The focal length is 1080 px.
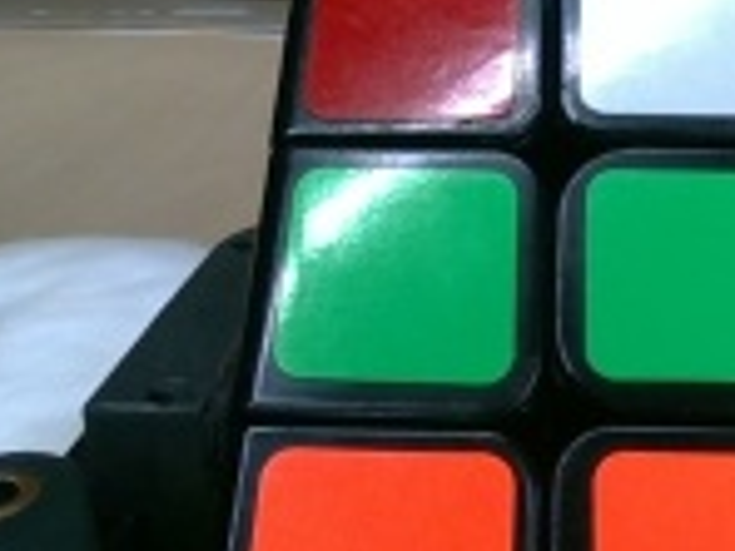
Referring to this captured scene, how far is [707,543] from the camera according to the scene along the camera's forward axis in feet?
0.215

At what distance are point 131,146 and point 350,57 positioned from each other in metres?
0.123

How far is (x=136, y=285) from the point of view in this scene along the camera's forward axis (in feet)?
0.590

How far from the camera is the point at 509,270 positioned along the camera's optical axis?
0.251 ft

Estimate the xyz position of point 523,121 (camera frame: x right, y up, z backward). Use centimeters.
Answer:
(1.2, 1.2, -8.1)

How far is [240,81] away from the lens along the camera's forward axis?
189 millimetres

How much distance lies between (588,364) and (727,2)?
0.033 meters

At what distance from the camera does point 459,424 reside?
7.2cm

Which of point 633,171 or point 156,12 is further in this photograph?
point 156,12

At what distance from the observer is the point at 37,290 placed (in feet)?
0.592

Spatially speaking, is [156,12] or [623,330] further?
[156,12]

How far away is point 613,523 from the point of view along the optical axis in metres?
0.067

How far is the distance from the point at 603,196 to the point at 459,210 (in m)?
0.011

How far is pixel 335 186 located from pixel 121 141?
0.127 m

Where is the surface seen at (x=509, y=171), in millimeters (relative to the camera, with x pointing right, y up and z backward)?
(11, 8, -80)

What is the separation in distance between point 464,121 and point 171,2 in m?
0.110

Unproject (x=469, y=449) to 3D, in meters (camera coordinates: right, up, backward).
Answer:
(0.007, -0.011, -0.071)

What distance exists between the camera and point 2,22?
0.183 meters

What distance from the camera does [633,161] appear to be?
78 mm
